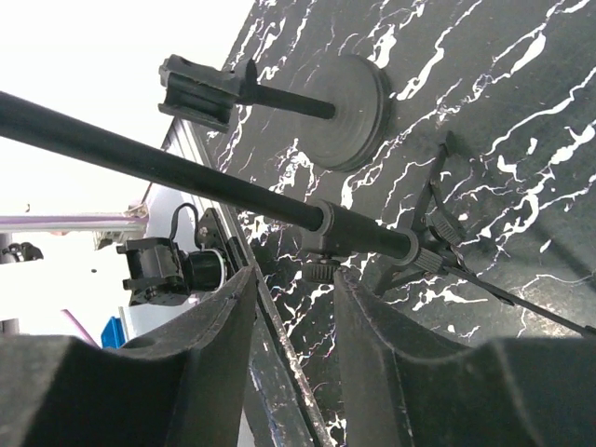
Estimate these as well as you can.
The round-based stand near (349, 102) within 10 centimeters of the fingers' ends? no
